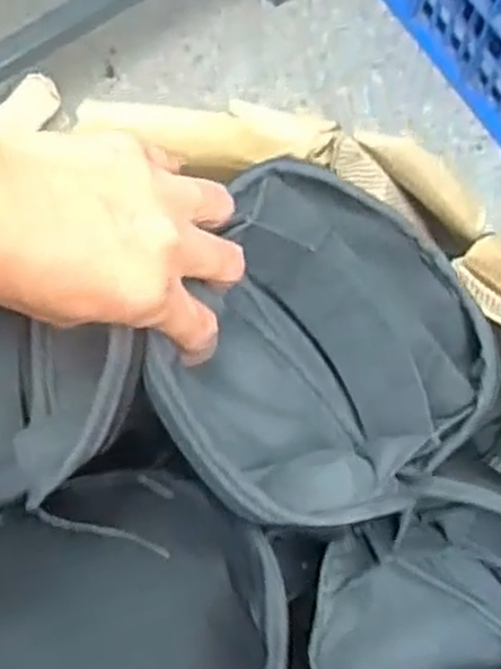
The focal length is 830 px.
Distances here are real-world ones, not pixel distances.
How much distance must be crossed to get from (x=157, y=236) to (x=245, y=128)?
22.4cm

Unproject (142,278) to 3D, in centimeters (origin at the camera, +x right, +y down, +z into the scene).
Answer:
(-3.8, -2.0, 29.3)

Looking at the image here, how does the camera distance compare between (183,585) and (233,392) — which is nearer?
(183,585)

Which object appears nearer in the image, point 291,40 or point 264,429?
point 264,429

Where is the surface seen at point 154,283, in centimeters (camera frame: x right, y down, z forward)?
(-3.4, -1.8, 29.5)

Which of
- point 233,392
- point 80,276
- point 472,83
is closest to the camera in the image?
point 80,276

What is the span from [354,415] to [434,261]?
0.278ft

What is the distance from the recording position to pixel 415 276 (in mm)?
405

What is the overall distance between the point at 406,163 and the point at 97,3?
0.658 m

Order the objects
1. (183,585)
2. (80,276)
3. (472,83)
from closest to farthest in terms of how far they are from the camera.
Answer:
(80,276), (183,585), (472,83)

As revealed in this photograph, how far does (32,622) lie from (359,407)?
7.11 inches

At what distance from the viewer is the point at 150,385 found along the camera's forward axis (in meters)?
0.335

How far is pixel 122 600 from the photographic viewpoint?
35.4 centimetres

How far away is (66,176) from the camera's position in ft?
0.934

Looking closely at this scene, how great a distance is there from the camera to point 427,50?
1.204m

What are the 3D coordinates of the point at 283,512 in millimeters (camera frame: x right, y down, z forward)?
(13, 71, 332)

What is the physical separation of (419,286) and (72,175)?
190 mm

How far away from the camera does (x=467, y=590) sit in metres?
0.494

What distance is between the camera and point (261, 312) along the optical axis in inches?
16.17

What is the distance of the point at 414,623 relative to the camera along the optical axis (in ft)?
1.630

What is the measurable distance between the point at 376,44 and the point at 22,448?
1.035m

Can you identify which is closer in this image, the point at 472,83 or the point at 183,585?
the point at 183,585

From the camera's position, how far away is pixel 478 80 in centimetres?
115.4
